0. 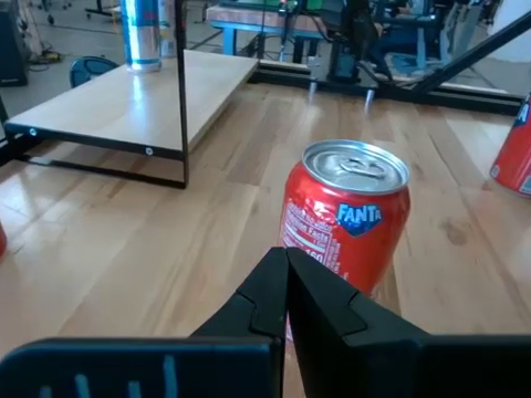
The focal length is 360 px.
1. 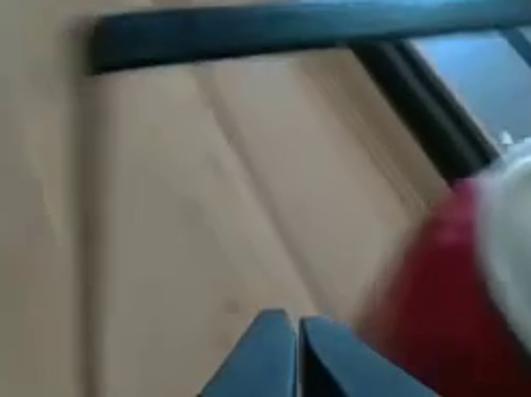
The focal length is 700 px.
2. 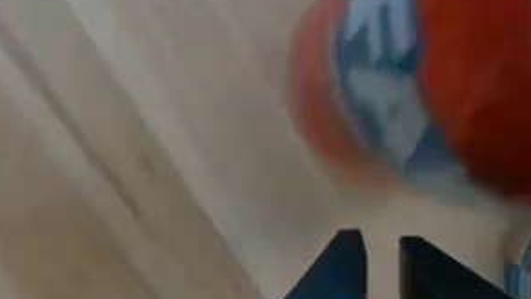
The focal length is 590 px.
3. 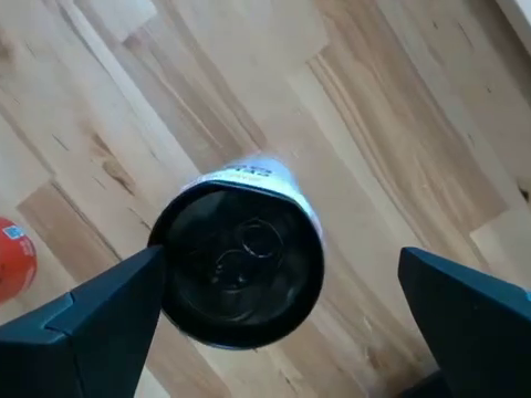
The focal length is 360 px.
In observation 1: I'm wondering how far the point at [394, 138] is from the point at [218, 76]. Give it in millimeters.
95 millimetres
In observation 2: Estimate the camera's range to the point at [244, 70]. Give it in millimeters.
175 millimetres
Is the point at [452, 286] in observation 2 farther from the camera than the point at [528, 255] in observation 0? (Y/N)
N
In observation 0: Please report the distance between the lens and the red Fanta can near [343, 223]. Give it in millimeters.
166 millimetres
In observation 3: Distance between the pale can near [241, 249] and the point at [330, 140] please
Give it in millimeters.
161 millimetres
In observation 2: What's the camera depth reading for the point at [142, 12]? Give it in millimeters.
170 millimetres
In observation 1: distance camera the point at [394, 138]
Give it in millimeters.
359 millimetres
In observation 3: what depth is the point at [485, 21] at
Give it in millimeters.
243 millimetres
